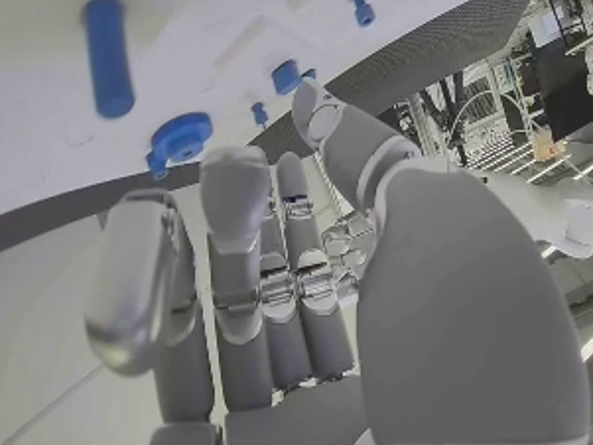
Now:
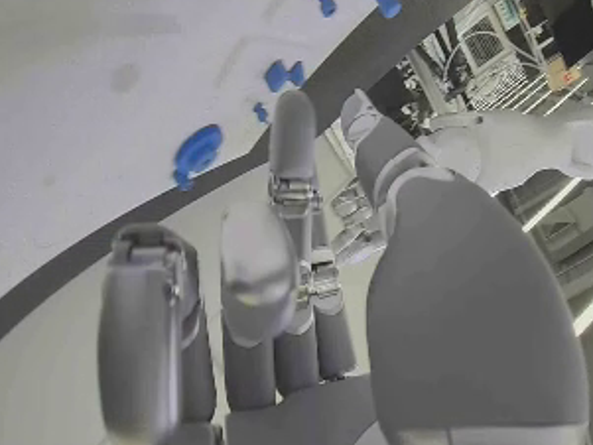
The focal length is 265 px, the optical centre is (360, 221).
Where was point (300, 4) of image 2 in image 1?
[332, 3]
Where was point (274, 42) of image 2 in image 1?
[293, 37]
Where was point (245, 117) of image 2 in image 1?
[241, 115]
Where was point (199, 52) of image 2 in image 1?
[208, 16]
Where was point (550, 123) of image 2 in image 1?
[551, 196]
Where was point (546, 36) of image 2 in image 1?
[538, 107]
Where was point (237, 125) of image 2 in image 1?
[230, 121]
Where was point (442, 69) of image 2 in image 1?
[442, 118]
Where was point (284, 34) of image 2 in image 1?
[307, 31]
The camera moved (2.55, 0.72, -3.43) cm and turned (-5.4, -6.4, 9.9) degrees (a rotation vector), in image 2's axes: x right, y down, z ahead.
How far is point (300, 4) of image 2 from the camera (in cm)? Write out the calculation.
Match in image 1: (332, 3)
Lens distortion: too large to triangulate
Estimated depth ≈ 18.6 cm
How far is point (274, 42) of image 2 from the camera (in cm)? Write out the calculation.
Match in image 1: (293, 37)
Lens distortion: too large to triangulate
Estimated depth ≈ 21.0 cm
